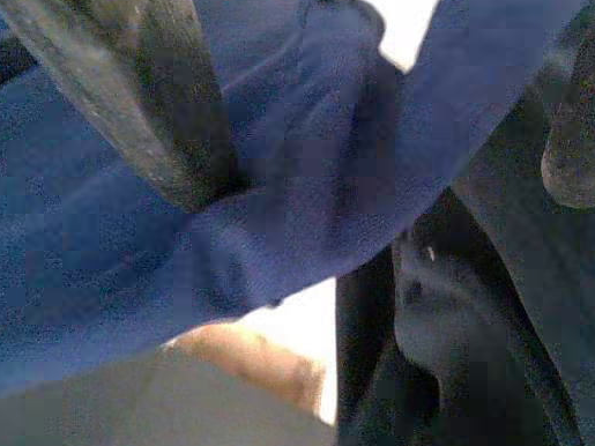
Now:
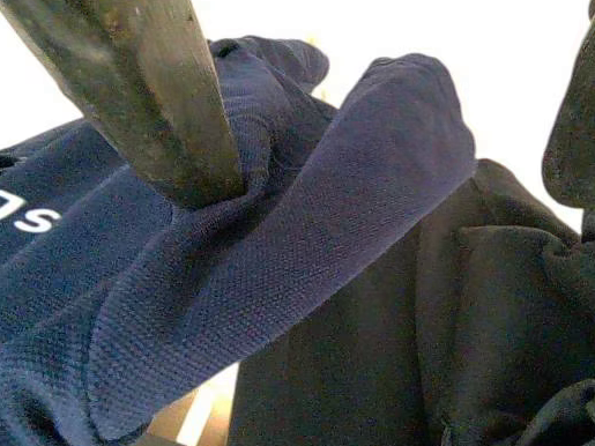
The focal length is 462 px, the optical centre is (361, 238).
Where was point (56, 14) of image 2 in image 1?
on the gripper
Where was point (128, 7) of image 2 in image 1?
on the gripper
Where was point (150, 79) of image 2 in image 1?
on the gripper
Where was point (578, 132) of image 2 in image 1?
on the gripper
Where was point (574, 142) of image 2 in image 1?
on the gripper
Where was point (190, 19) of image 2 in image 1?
on the gripper
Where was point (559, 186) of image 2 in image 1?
on the gripper
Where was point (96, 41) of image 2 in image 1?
on the gripper
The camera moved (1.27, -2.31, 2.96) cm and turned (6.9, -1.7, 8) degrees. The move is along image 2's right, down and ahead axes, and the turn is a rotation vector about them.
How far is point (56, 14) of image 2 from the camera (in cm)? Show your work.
Match in image 1: it moves with the camera, so can't triangulate
Estimated depth ~ 5.7 cm
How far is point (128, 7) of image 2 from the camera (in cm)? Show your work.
Match in image 1: it moves with the camera, so can't triangulate
Estimated depth ~ 5.8 cm
